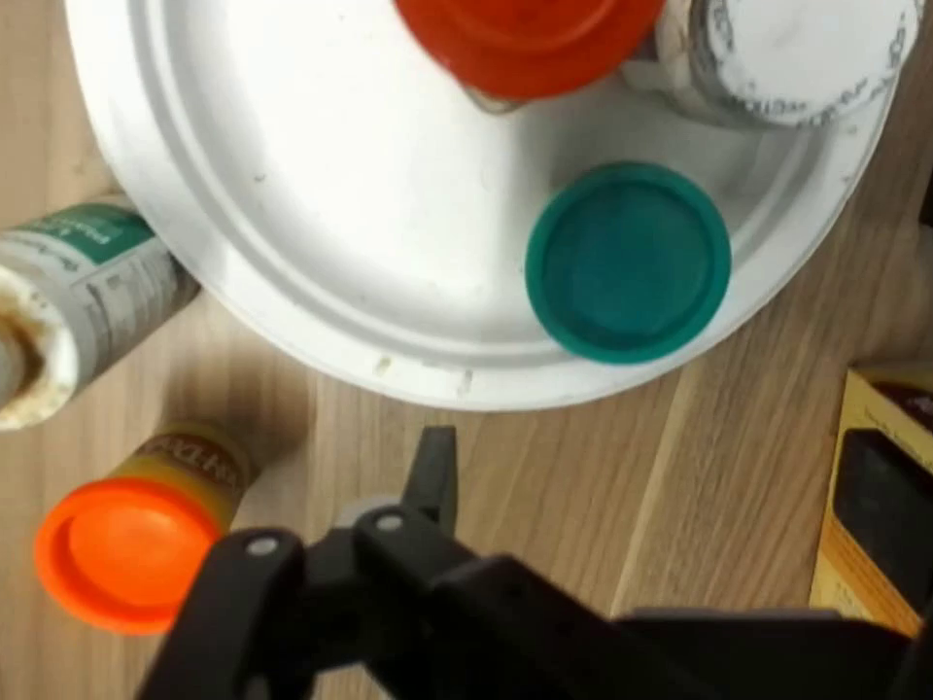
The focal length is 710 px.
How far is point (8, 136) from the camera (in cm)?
20.8
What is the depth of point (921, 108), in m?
0.217
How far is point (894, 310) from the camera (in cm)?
24.3
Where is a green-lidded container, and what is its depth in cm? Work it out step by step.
Position in the image: (628, 263)
Edge pixels: (525, 263), (731, 263)
Span in the image = 731 − 525 = 206 px
Real span ≈ 5.0 cm
Depth = focal length × real span / span in the image = 710 × 5.0 / 206 = 17.2 cm
